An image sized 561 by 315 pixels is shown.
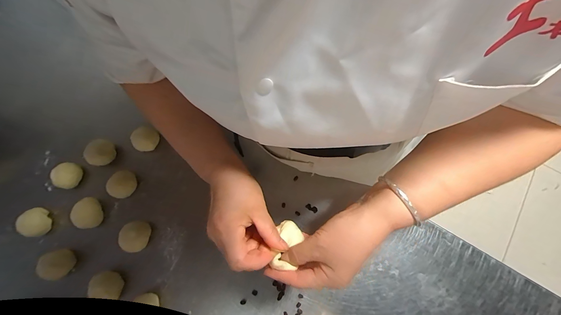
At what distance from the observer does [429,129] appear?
205 millimetres

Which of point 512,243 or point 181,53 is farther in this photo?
point 512,243

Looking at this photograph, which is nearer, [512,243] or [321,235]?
[321,235]

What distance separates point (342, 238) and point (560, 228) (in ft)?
6.217

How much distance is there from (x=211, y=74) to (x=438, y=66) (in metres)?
0.166

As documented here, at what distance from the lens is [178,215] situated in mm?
500

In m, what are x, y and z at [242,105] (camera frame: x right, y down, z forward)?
(-0.032, -0.044, 0.209)

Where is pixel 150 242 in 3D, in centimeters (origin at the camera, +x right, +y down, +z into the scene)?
(-25.3, 16.7, 47.9)

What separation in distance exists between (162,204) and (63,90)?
710mm

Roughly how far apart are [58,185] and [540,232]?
6.927 feet

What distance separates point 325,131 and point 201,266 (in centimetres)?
39.4

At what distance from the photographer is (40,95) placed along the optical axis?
2.600ft

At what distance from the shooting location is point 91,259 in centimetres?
48.8

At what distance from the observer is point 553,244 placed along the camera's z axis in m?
1.338

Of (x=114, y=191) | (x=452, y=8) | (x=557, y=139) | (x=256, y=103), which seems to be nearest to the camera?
(x=452, y=8)

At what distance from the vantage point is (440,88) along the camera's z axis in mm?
170

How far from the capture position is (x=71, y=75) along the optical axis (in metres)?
0.884

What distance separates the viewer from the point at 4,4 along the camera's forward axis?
87.3 centimetres

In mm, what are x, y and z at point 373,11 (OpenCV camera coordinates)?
(55, -87, 145)

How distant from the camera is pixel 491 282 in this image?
0.455m

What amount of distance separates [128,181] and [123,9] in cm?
41.3

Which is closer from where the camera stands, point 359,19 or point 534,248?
point 359,19

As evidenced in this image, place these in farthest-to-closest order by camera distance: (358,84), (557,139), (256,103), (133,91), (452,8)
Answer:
(133,91), (557,139), (256,103), (358,84), (452,8)
